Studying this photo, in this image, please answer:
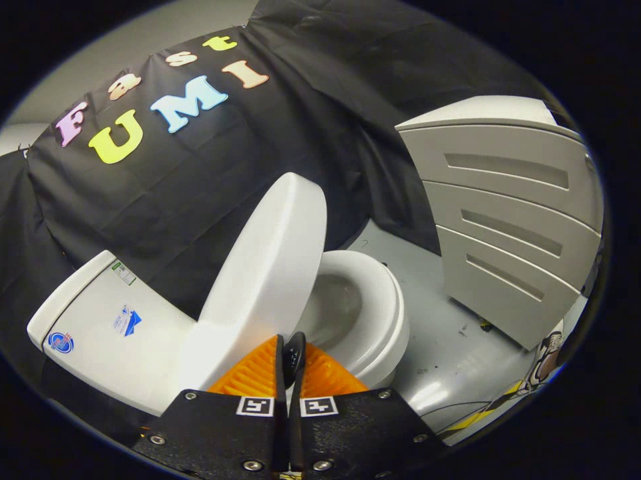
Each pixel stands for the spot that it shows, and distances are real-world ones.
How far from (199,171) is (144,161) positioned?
31.4 cm

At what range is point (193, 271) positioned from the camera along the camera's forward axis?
0.899 meters

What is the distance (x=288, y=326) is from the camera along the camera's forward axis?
0.125 metres

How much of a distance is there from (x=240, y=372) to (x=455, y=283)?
1.728 feet

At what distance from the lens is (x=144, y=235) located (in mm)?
772

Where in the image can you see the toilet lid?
[269,257]

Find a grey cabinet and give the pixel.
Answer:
(509, 217)

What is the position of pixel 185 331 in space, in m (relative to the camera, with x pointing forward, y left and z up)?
(0.359, 0.280, -0.221)

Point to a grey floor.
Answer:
(445, 361)

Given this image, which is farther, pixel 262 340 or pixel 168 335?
pixel 168 335

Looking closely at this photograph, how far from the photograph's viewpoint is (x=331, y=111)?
0.936 m

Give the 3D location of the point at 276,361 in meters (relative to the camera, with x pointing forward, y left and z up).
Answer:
(0.095, 0.021, -0.072)

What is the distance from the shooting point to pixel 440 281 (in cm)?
59.2

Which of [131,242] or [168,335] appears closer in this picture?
[168,335]

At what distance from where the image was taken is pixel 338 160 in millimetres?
1103

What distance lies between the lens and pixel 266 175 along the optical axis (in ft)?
3.146

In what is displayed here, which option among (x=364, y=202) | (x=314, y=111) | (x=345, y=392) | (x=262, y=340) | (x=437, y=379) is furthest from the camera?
(x=364, y=202)

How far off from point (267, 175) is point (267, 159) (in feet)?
0.313

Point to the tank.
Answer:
(109, 320)

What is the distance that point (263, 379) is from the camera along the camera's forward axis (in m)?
0.080

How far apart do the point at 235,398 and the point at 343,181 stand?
46.35 inches
